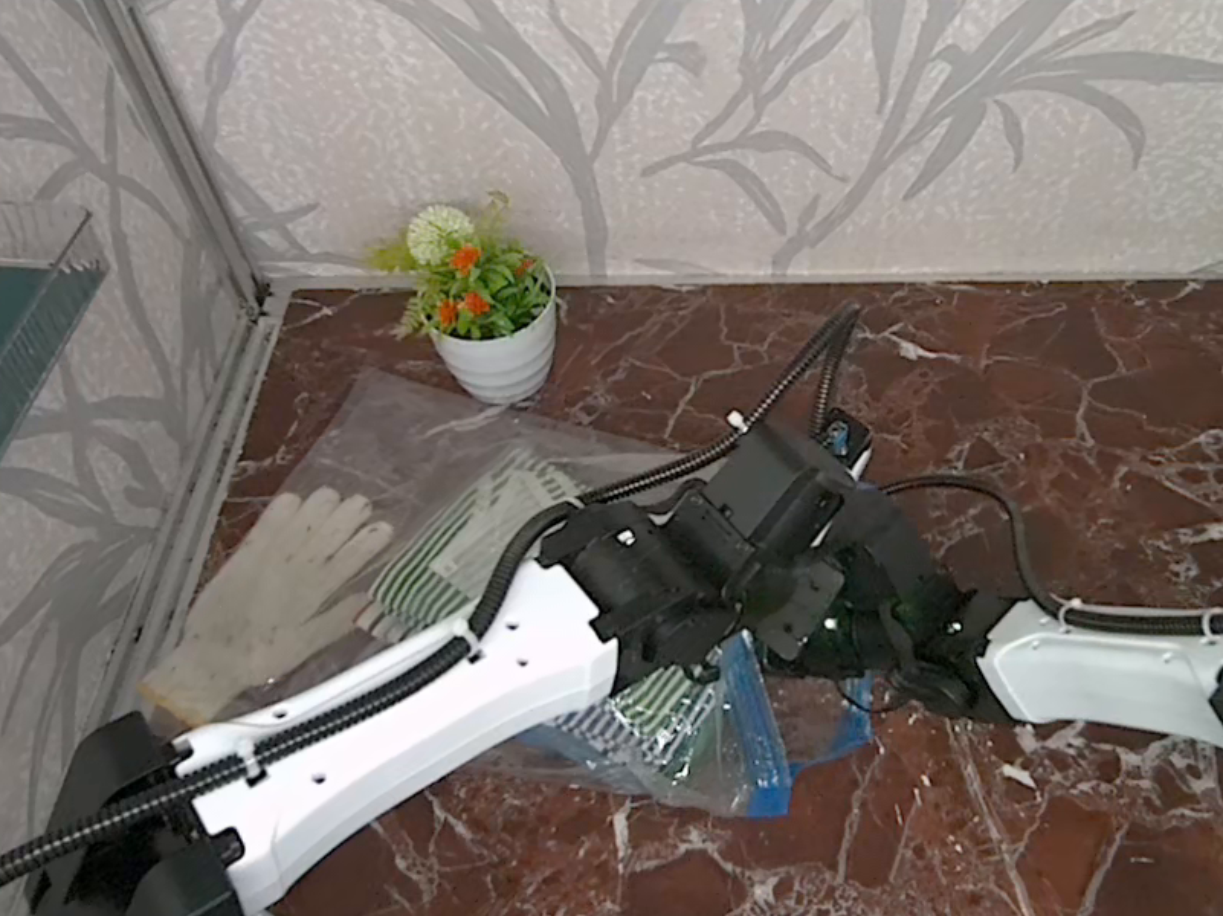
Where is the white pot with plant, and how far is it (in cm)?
(484, 299), 100.4 cm
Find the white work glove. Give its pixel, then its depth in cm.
(304, 547), 101.6 cm
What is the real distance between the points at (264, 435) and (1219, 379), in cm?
96.4
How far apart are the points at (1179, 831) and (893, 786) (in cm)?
21.9
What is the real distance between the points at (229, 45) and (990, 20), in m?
0.71
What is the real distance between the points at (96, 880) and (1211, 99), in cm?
108.6
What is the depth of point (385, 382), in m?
1.14
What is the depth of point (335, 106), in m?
1.10
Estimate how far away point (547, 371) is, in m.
1.14
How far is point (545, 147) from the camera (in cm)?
113.7
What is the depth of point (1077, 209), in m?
1.21
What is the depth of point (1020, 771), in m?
0.89
